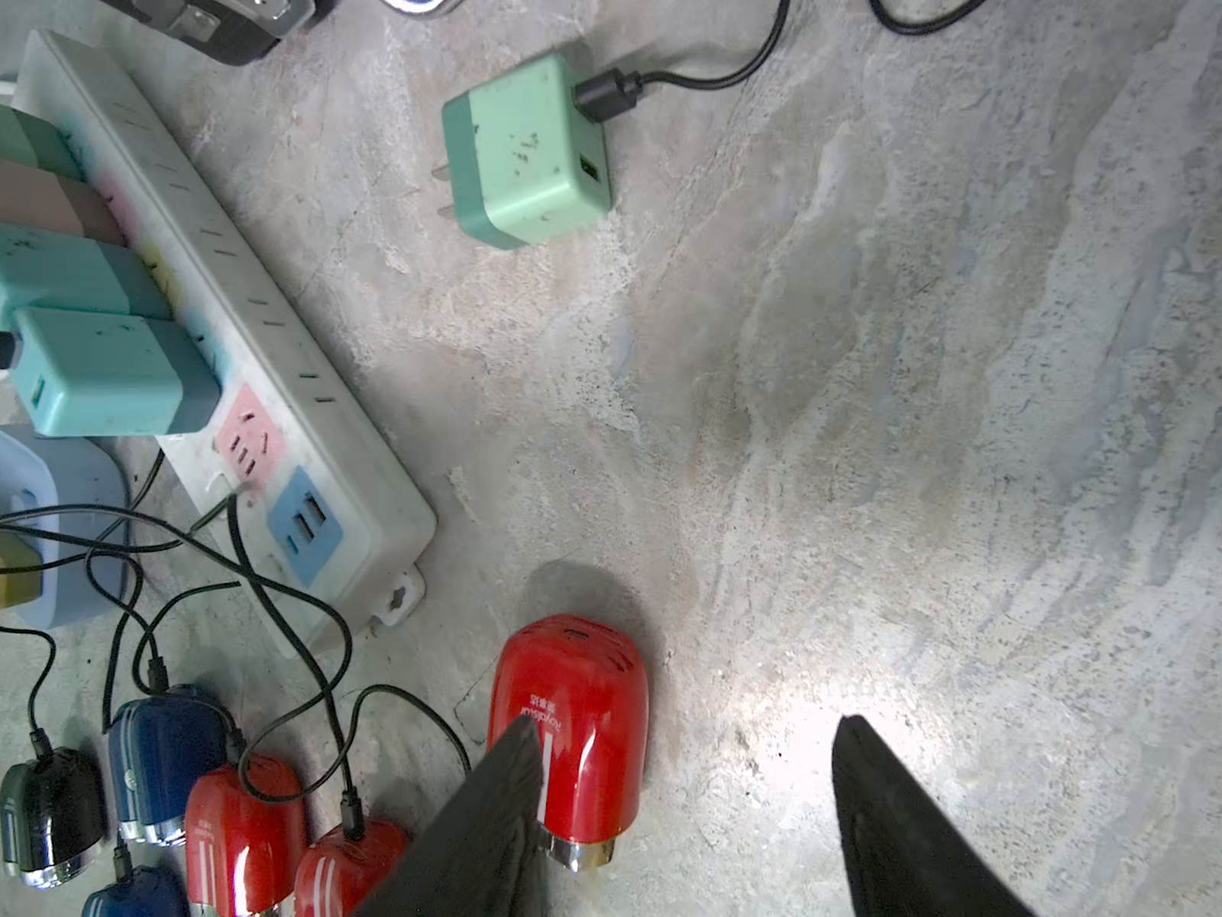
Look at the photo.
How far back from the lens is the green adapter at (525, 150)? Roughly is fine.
158 mm.
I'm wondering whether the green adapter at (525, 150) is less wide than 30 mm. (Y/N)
N.
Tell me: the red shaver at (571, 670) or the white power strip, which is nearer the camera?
The red shaver.
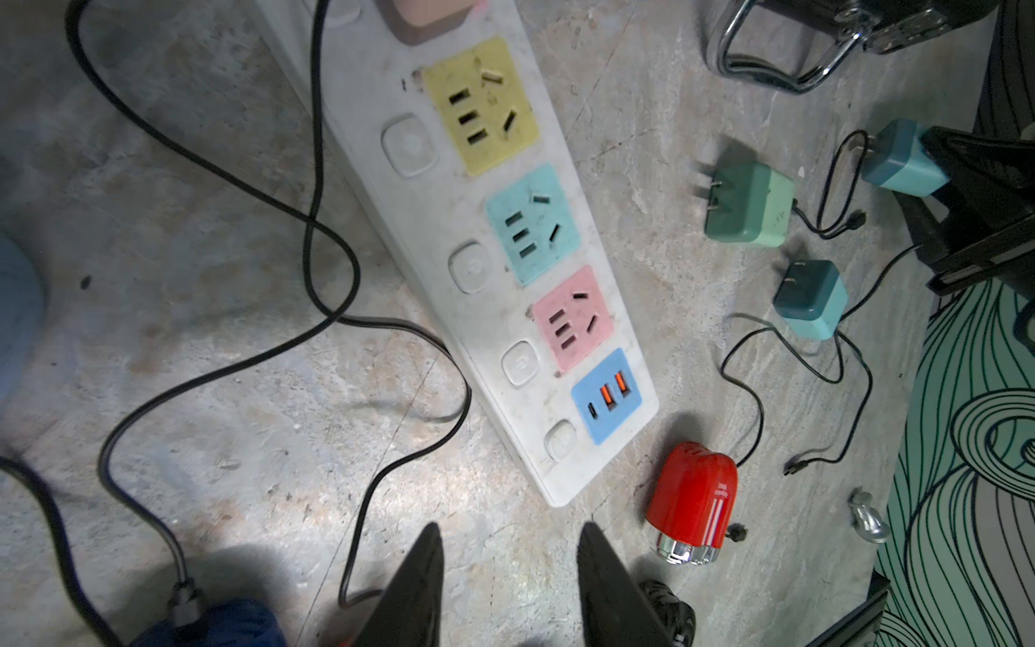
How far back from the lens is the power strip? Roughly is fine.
122 mm.
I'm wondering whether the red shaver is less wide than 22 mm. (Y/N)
N.
